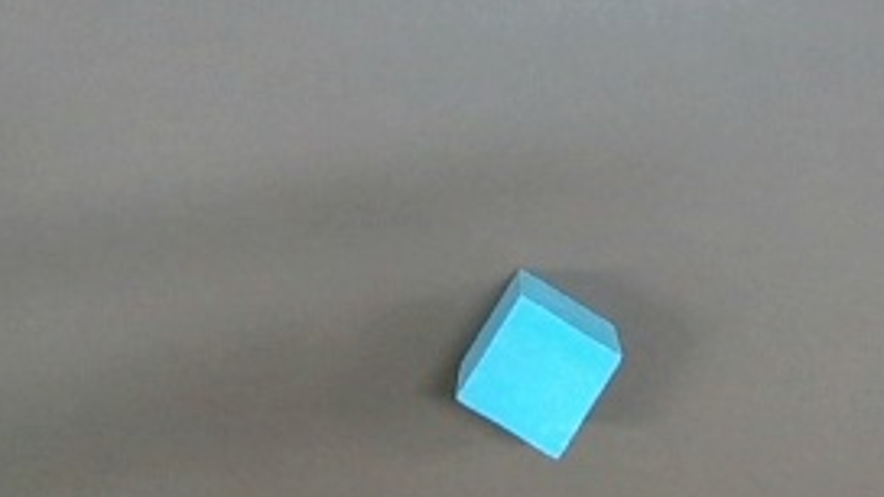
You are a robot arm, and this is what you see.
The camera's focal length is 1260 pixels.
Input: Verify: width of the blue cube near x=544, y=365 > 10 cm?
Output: Nope.
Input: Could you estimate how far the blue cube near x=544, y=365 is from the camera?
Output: That's 60.7 cm.
